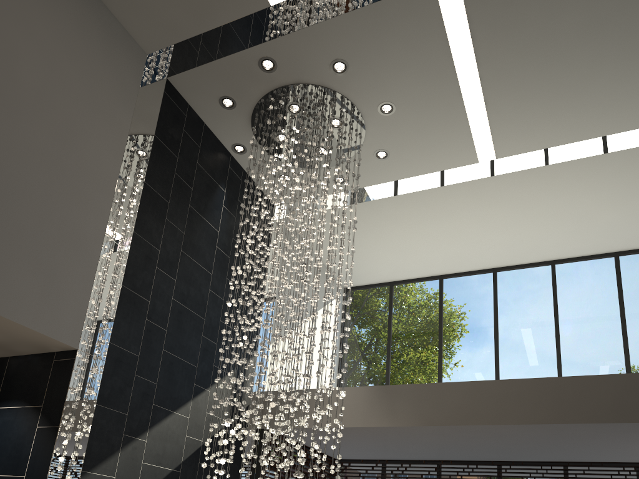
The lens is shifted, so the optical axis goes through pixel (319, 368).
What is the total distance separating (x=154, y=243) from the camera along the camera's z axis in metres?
5.29

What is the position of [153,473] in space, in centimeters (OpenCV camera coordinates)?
(-157, 99, 509)

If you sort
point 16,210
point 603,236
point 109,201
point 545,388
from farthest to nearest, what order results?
point 603,236
point 545,388
point 109,201
point 16,210

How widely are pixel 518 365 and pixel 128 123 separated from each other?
6.10m

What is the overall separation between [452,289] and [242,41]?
5143 millimetres

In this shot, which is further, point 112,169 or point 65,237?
point 112,169

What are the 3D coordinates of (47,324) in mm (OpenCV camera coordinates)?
(-2090, -339, 4138)

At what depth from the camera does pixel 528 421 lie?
5556 millimetres

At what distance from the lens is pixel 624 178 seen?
649cm

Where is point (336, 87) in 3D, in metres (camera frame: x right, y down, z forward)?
(0.17, -2.91, 5.55)

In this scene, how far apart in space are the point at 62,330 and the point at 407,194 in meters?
4.73

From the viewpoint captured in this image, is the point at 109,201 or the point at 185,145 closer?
the point at 109,201

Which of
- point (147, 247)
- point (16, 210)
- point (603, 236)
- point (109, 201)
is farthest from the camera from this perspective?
point (603, 236)

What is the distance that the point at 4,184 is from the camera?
3.88m

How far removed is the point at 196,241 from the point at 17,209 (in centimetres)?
214

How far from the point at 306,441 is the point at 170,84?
181 inches

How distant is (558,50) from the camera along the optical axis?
4.95 m

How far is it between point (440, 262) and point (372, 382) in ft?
7.37

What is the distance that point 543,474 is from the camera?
7.40 m

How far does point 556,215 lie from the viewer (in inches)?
287

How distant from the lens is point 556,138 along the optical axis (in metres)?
5.98

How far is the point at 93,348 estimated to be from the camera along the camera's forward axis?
4.53 meters

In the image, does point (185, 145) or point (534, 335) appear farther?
point (534, 335)
